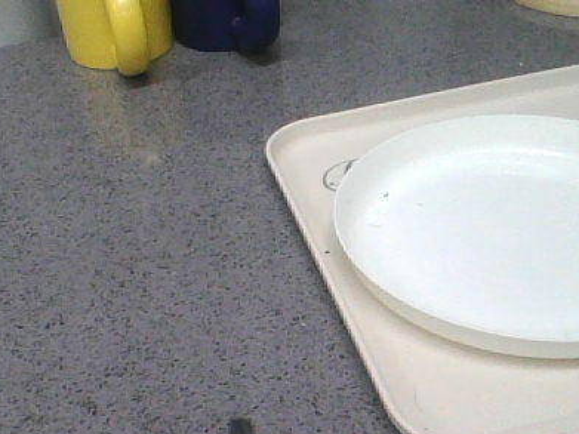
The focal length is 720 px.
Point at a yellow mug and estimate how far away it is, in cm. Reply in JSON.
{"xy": [120, 36], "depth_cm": 52.0}
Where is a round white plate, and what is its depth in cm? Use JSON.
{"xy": [521, 236], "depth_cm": 36.8}
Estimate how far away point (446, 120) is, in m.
0.426
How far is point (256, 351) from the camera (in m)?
0.332
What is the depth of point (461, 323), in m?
0.309
